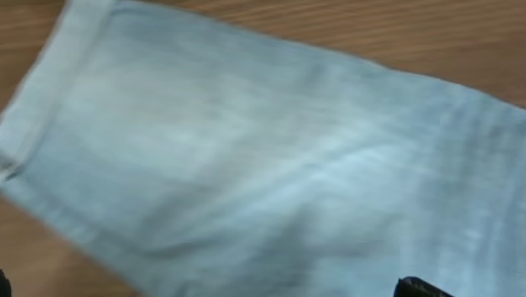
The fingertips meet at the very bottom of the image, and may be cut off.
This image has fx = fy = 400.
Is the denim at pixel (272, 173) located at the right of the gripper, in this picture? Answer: Yep
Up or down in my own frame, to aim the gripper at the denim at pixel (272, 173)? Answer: Down
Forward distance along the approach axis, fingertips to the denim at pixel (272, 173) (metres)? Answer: 0.209 m
